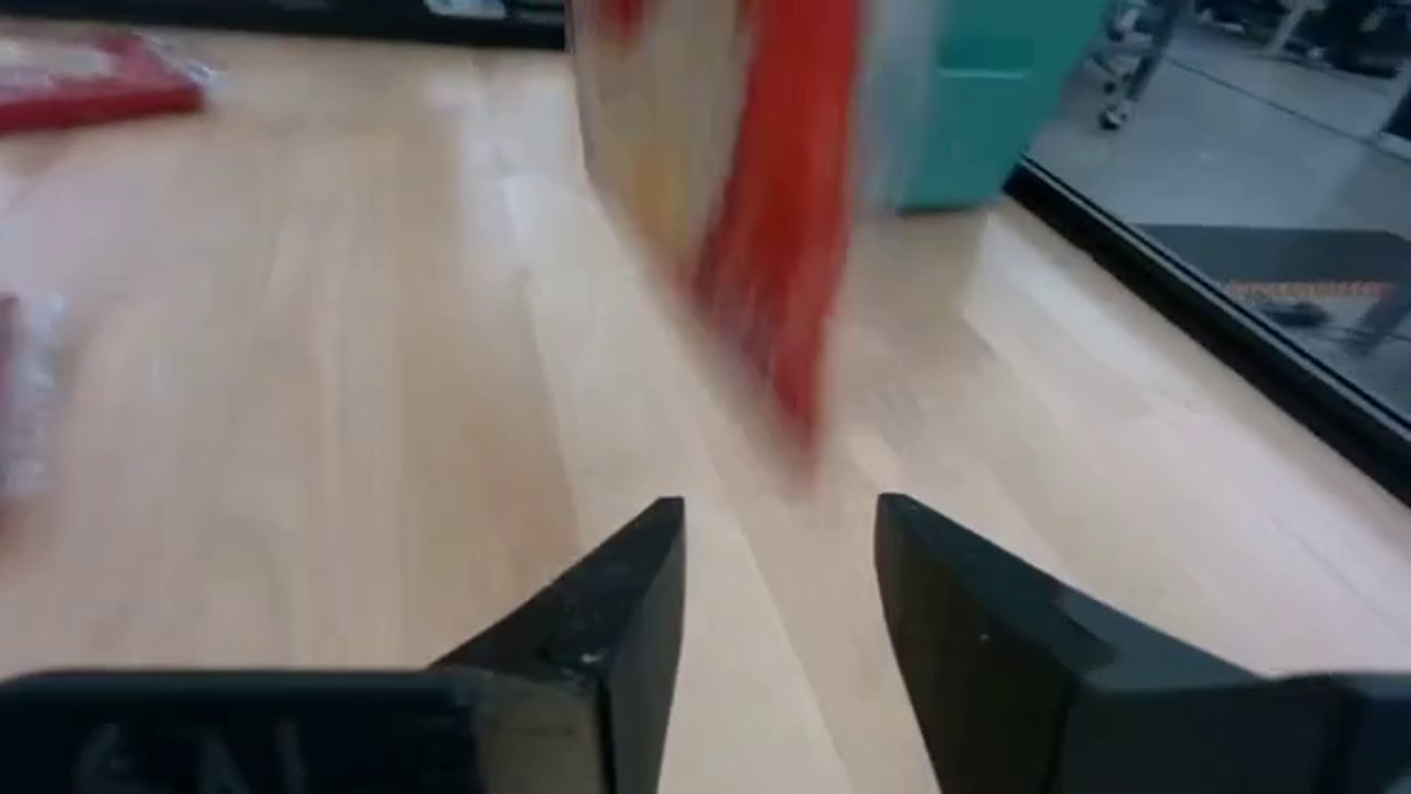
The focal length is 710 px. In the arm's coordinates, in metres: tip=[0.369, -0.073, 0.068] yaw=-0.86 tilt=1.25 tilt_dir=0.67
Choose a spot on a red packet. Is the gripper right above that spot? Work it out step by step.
Red packet: pixel (76, 78)
Where the gripper would land: (710, 757)
Error right in the picture ≈ -0.315 m
Error up in the picture ≈ 0.291 m
Picture right, in the arm's axes = (cos(yaw), sin(yaw)) = (cos(-0.86), sin(-0.86)) = (0.652, -0.758)
Picture up, in the arm's axes = (-sin(yaw), cos(yaw)) = (0.758, 0.652)
Move = error right * picture right + error up * picture up = -0.315 * (0.652, -0.758) + 0.291 * (0.758, 0.652) = (0.015, 0.429) m
Goal = tip + move = (0.369, -0.073) + (0.015, 0.429) = (0.384, 0.356) m
Length of the move = sqrt(0.015^2 + 0.429^2) = 0.429 m
Lined up (within 0.02 m)? 0.429 >= 0.02, so no
